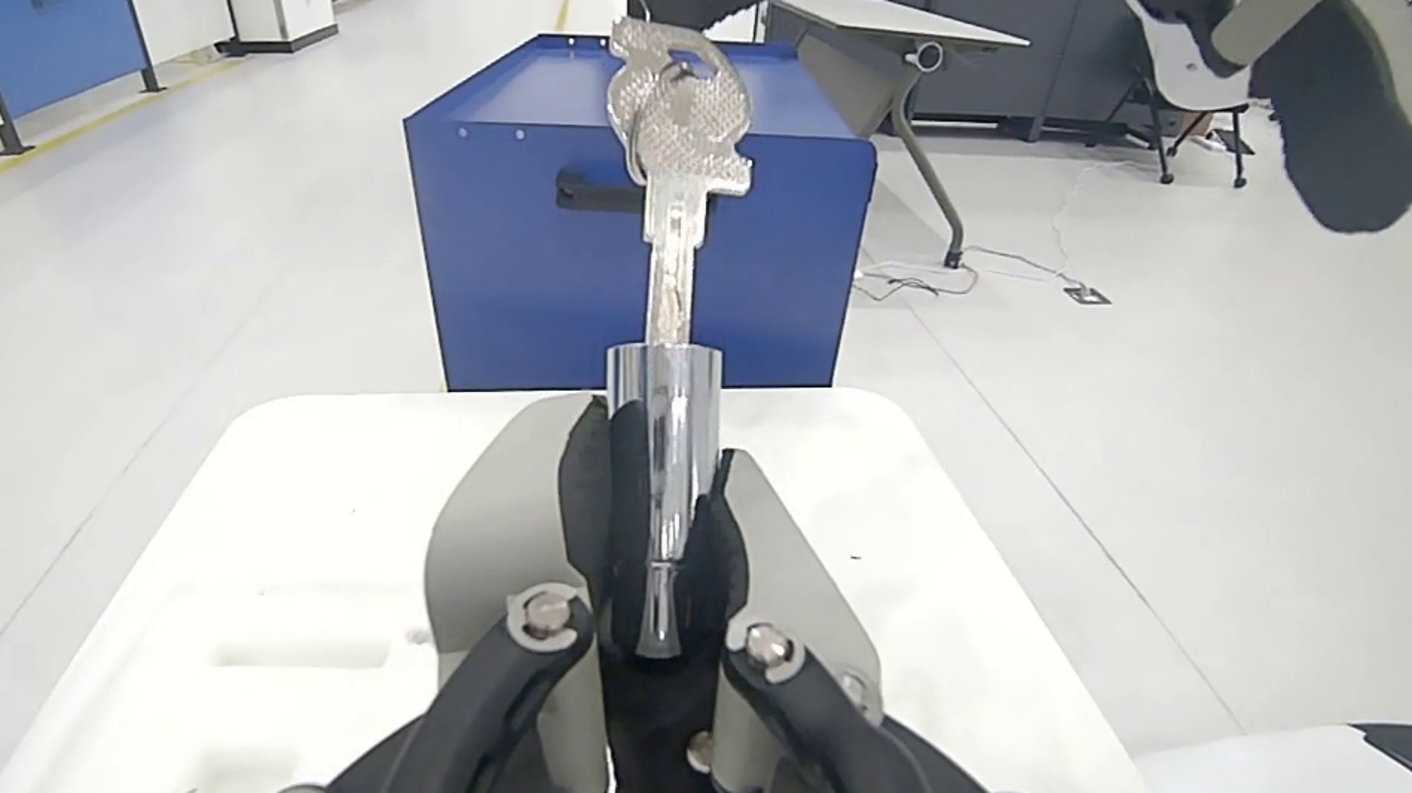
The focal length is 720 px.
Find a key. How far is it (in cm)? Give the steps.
Position in the image: (677, 101)
Opposite edges: (637, 181), (750, 178)
Size in pixels = sqrt((750 - 637)**2 + (181 - 178)**2) = 113 px
True size ~ 2.2 cm
Distance from the camera = focal length * true size / size in pixels = 720 * 2.2 / 113 = 14.0 cm
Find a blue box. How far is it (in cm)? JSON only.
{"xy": [525, 193], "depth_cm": 62.3}
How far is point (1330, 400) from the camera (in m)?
1.92
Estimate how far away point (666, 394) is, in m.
0.12
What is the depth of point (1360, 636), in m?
1.26
